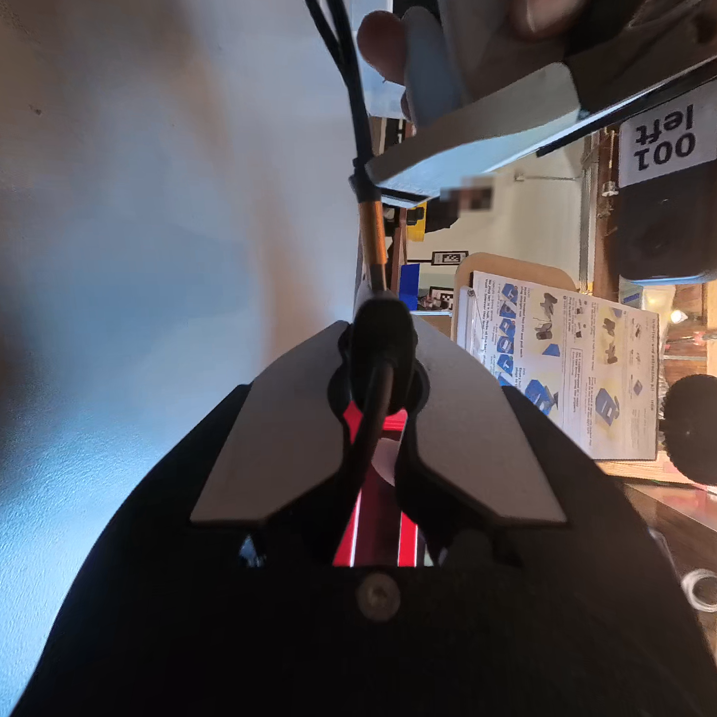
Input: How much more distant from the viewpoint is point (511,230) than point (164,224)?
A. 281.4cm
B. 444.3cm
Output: B.
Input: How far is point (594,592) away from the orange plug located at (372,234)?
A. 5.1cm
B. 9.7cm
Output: B.
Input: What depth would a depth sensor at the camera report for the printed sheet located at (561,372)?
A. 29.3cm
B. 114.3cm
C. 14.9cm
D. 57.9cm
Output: D.
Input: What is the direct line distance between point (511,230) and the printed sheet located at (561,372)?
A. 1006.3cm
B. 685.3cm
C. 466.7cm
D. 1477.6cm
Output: C.
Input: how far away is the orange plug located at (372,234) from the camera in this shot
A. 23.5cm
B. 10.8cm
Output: B.
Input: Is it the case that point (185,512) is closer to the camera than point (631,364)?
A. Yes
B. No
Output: A.
